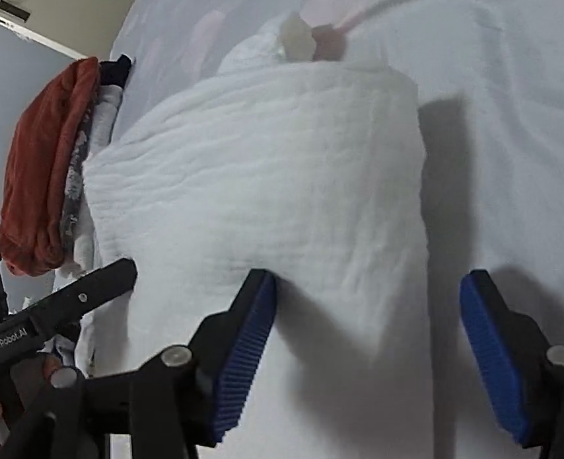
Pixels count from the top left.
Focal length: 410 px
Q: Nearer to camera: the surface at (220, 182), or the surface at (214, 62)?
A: surface at (220, 182)
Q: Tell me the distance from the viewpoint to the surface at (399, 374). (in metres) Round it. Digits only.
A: 0.11
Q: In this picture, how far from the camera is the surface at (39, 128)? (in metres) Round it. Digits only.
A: 0.51
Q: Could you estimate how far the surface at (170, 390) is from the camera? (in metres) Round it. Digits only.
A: 0.07
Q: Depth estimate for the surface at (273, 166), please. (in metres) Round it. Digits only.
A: 0.13
